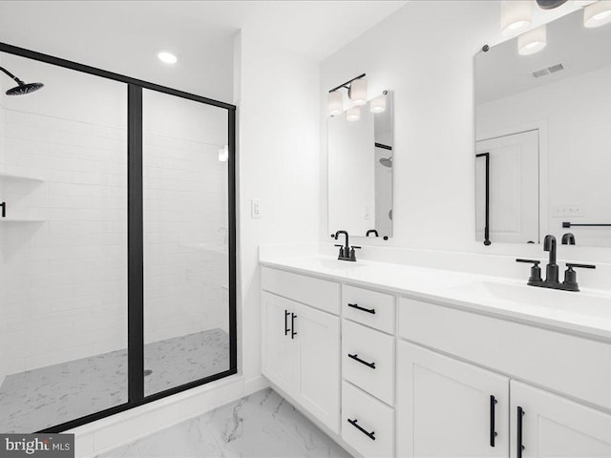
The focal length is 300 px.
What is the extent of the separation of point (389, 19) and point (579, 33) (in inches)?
41.2

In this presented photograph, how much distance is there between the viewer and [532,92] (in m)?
1.33

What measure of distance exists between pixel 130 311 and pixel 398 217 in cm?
166

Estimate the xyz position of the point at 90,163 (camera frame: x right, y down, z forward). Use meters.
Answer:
(-1.48, -0.45, 2.08)

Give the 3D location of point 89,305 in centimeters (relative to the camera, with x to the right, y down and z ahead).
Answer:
(-155, 55, 217)

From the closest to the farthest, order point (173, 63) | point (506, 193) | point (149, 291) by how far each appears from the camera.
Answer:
point (506, 193)
point (149, 291)
point (173, 63)

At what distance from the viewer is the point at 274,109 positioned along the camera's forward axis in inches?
85.6

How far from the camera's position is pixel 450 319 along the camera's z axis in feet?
3.32

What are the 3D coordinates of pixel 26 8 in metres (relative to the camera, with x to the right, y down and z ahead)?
(-1.61, -1.27, 1.75)

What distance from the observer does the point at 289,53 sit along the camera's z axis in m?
2.26

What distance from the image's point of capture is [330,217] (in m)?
2.30

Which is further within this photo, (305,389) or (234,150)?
(234,150)

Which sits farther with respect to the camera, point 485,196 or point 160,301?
point 160,301

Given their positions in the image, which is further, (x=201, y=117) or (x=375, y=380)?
(x=201, y=117)

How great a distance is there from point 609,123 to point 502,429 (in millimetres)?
1172

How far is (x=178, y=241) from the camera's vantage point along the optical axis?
6.54ft

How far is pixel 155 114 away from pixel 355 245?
1.54 metres

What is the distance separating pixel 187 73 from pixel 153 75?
293 millimetres

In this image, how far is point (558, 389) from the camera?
2.59 ft

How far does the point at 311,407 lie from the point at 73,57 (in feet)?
9.57

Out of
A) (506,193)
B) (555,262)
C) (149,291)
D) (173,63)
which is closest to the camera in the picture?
(555,262)

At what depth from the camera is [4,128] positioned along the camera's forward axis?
1796 mm

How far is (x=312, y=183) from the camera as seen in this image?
2377mm
